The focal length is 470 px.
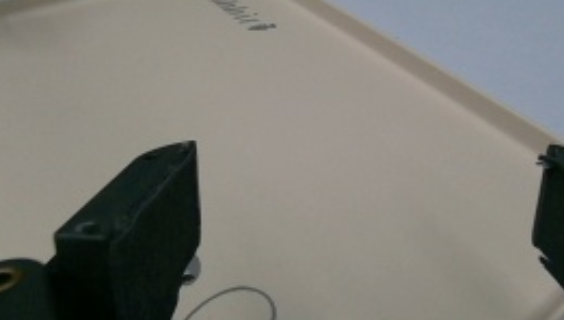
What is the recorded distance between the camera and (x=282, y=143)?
0.809ft

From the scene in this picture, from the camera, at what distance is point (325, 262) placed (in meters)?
0.19

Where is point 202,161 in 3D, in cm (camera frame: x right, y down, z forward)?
(-4.0, 0.0, 24.1)

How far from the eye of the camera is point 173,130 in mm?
258

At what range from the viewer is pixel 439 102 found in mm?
264

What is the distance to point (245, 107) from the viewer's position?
0.889 ft

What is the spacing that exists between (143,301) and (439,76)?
0.24 meters

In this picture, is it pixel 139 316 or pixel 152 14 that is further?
pixel 152 14

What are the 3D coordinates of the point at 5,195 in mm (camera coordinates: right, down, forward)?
(-129, 16, 232)

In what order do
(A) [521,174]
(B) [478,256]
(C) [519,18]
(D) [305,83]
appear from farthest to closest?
1. (C) [519,18]
2. (D) [305,83]
3. (A) [521,174]
4. (B) [478,256]

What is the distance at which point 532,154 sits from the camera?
9.08 inches

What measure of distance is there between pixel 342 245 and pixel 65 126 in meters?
0.17

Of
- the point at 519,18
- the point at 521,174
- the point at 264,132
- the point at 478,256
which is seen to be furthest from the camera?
the point at 519,18

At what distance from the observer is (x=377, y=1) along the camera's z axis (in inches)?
14.54

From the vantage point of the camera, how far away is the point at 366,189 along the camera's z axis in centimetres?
22.2

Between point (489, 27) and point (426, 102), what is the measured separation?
0.386ft

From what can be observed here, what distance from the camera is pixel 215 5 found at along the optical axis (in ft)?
1.20

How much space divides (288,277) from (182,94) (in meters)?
0.14

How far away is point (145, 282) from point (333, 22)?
28.5 cm

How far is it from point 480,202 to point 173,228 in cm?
16.9

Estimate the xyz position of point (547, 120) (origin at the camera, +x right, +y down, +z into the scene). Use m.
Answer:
(0.153, -0.023, 0.258)

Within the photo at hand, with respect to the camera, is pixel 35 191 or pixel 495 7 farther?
pixel 495 7

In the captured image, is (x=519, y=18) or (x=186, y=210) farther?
(x=519, y=18)
